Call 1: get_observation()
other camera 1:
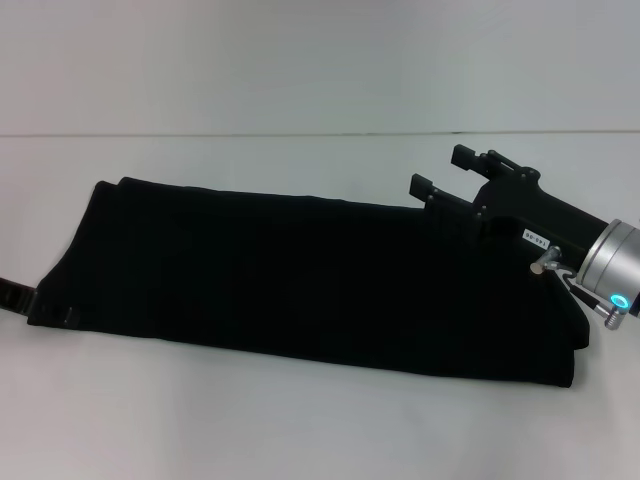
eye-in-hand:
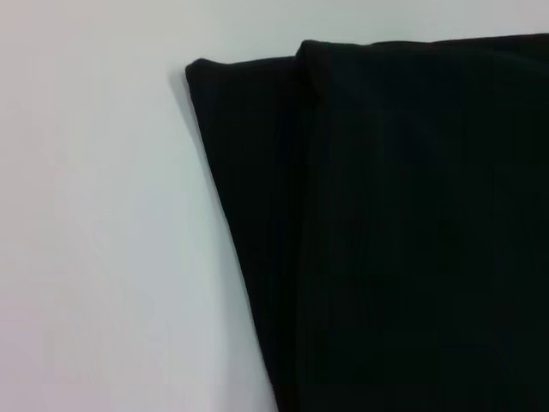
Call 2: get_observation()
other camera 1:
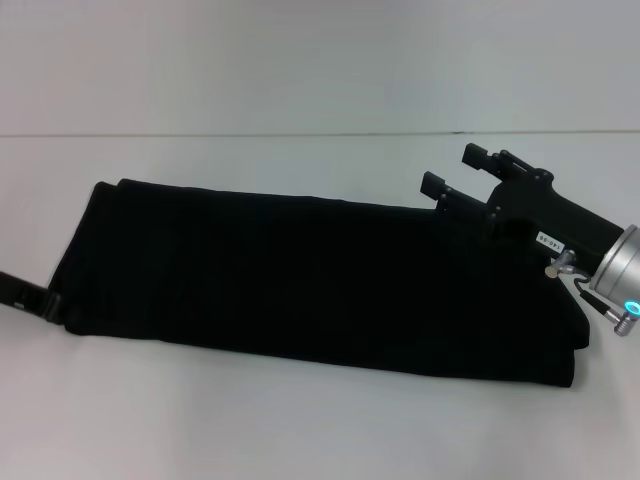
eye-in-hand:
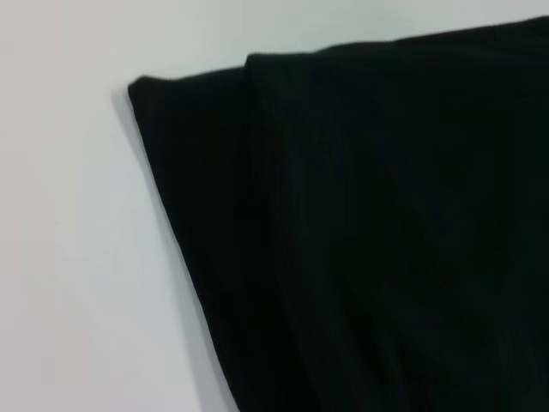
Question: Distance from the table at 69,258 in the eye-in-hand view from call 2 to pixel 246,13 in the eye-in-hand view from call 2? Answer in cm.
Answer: 16.2 centimetres

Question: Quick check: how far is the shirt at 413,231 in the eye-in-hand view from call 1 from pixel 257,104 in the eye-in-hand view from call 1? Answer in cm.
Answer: 9.8 centimetres

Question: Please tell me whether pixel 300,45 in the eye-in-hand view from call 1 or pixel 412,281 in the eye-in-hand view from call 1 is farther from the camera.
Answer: Pixel 300,45 in the eye-in-hand view from call 1

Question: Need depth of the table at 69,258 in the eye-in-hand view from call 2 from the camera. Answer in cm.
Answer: 20.8 centimetres

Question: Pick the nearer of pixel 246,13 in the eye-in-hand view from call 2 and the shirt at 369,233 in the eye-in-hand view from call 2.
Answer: The shirt at 369,233 in the eye-in-hand view from call 2

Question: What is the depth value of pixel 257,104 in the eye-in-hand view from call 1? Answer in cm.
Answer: 26.1 centimetres

